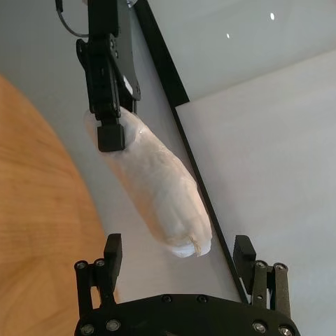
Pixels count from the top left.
Pixel (278, 13) is how far from the sandbag at (154, 189)? Tell me briefly.
Answer: About 83.7 centimeters apart.
Does the camera see pixel (93, 15) at a greater distance than pixel (171, 236)? (yes/no)
Answer: yes
I need the depth offset of pixel (201, 64) relative to the sandbag at (154, 189), please. Answer in a sentence.
Answer: Depth difference is 60.9 centimeters.
Which has more distance from the camera: pixel (7, 261) or pixel (24, 184)? Tell me briefly.
Answer: Probably pixel (24, 184).
What depth would a depth sensor at the camera report for pixel (101, 270)? Answer in a sentence.
Answer: It's roughly 13.1 centimeters from the lens.
camera to pixel (278, 13) distance pls
Answer in a sentence.
Answer: The depth is 80.1 centimeters.
what is distance between pixel (201, 64) and pixel (24, 184)
Tell me briefly.
Answer: Best guess: 59.6 centimeters.
